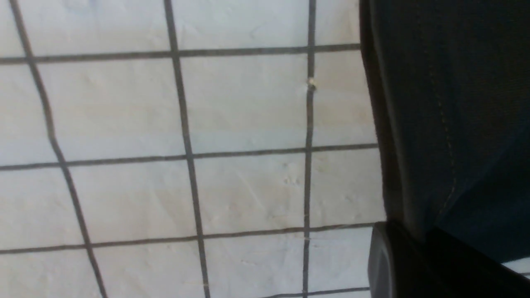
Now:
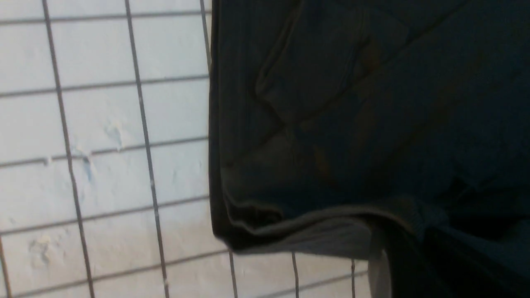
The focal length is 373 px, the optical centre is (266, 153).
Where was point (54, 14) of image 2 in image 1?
out of view
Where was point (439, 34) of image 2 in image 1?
out of view
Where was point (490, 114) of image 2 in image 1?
out of view
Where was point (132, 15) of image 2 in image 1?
out of view
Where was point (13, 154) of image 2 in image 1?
out of view
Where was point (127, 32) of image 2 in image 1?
out of view
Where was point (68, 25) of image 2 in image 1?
out of view
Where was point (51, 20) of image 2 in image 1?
out of view
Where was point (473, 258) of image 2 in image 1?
on the gripper
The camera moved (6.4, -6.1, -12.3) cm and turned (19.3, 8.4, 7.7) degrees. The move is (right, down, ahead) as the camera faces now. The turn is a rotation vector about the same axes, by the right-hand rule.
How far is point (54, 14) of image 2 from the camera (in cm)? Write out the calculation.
Match in image 1: out of view, so can't triangulate
Depth ≈ 22.7 cm
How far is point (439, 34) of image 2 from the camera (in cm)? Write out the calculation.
Match in image 1: out of view, so can't triangulate
Depth ≈ 29.7 cm
